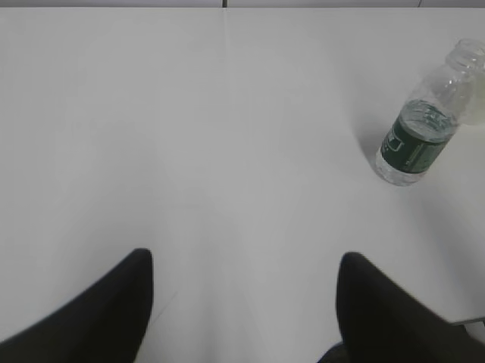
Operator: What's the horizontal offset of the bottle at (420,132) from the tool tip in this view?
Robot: right: 17.5cm
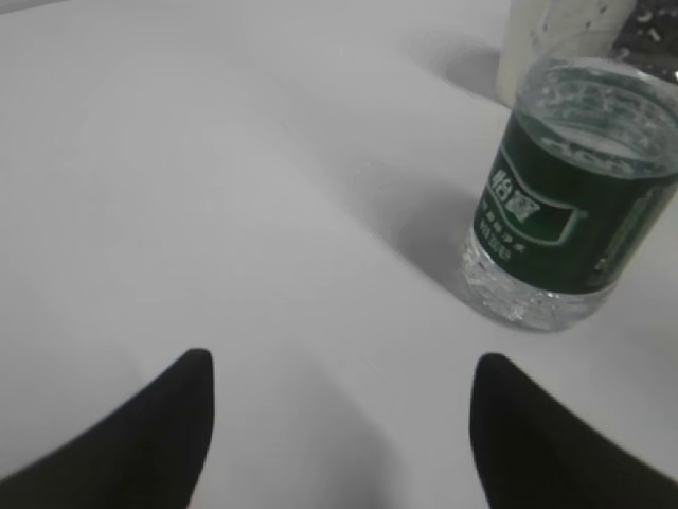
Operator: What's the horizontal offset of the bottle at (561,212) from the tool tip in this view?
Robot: right: 6.4cm
